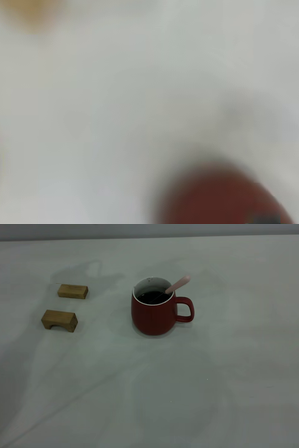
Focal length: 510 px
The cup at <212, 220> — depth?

0.326 m, roughly.

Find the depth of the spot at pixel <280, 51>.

It's 0.360 m away.

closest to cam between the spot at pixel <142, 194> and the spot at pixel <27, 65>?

The spot at pixel <27, 65> is the nearer one.

